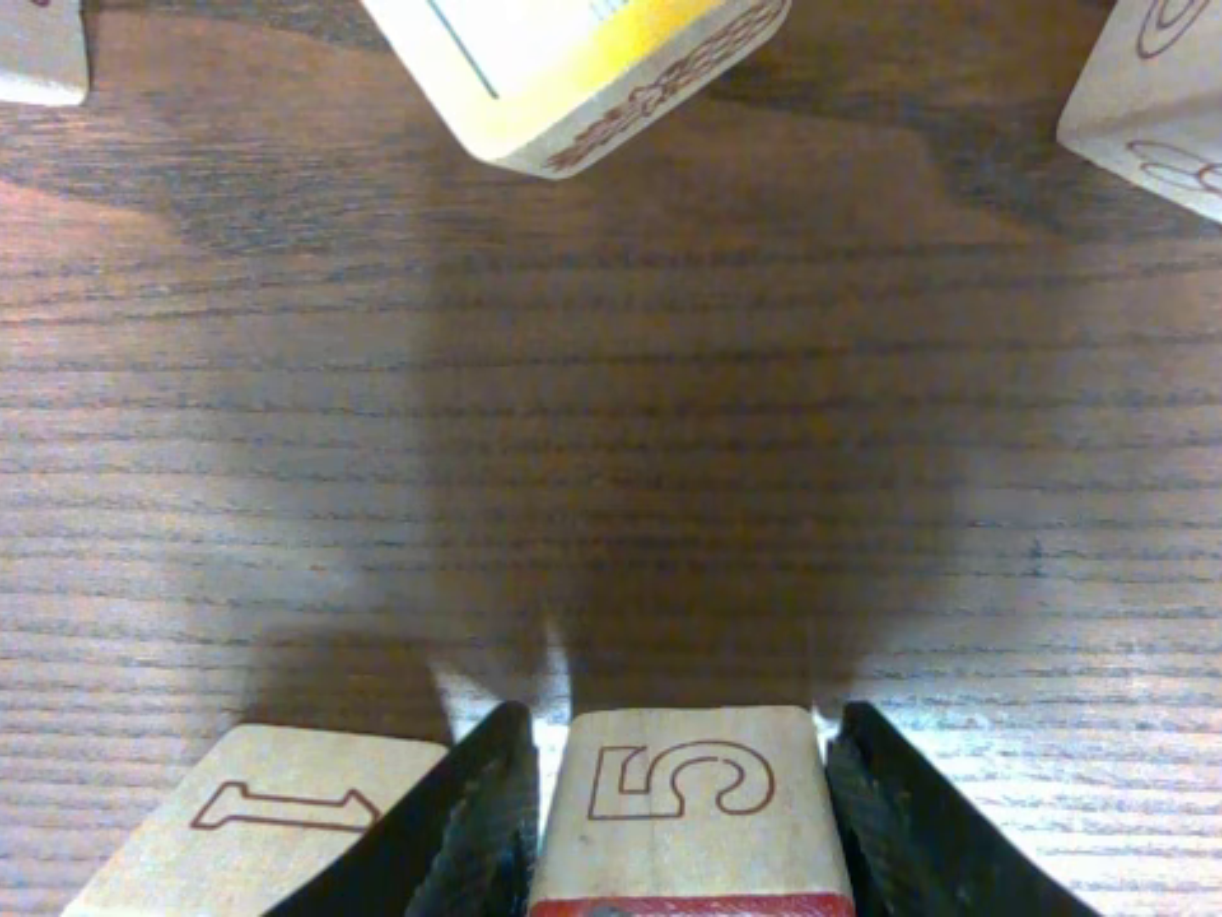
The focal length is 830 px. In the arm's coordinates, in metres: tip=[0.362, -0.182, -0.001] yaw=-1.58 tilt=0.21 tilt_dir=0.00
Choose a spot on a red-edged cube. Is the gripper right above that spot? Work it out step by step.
Red-edged cube: at (683, 790)
Going straight down, the gripper lands at: (667, 752)
Error right in the image ≈ 0.002 m
Error up in the image ≈ 0.005 m (measured parallel to the ground, though from here the point appears below the landing spot)
Image right, in the arm's axes = (cos(yaw), sin(yaw)) = (cos(-1.58), sin(-1.58)) = (-0.009, -1.000)
Image up, in the arm's axes = (-sin(yaw), cos(yaw)) = (1.000, -0.009)
Move = error right × image right + error up × image up = 0.002 × (-0.009, -1.000) + 0.005 × (1.000, -0.009) = (0.005, -0.002) m
Goal = tip + move = (0.362, -0.182) + (0.005, -0.002) = (0.367, -0.184) m
Length of the move = √(0.005² + (-0.002)²) = 0.005 m
Lined up (within 0.02 m)? 0.005 < 0.02, so yes
